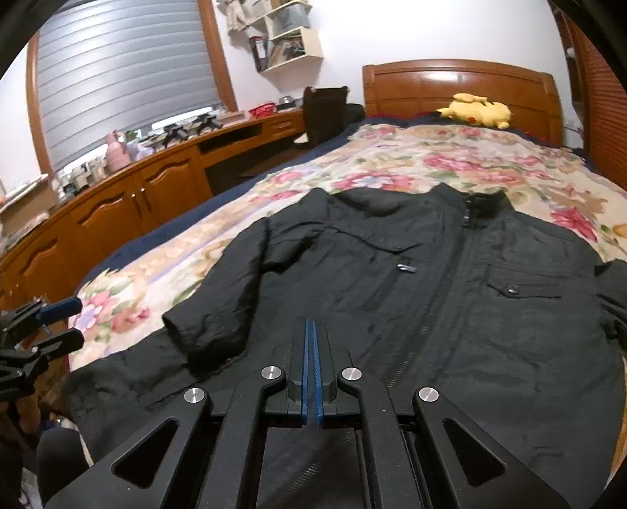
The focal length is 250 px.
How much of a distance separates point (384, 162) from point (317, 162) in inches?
10.90

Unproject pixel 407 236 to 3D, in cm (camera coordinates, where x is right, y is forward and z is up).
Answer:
(14.2, 35.3, 2.8)

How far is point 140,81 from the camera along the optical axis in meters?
1.03

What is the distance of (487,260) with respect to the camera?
278 millimetres

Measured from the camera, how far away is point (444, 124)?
1148 millimetres

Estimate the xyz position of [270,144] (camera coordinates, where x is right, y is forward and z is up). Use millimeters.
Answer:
(-295, 1582, 770)

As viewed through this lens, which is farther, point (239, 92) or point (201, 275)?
point (239, 92)

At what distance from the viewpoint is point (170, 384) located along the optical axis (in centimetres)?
19.8

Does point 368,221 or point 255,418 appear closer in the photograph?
point 255,418

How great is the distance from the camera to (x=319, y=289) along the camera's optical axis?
0.964 ft

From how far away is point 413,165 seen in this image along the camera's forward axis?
2.299 ft

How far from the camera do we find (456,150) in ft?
2.81

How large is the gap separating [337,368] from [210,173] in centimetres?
142.8

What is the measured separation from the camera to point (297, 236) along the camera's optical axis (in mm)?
379

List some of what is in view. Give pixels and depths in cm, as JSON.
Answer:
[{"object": "cuff", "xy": [205, 339], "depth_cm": 21.9}, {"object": "black zip-up jacket", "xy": [455, 315], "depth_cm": 22.3}]

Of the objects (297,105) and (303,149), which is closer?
(303,149)

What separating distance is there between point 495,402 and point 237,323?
10.07 inches

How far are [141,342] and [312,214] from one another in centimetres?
33.0
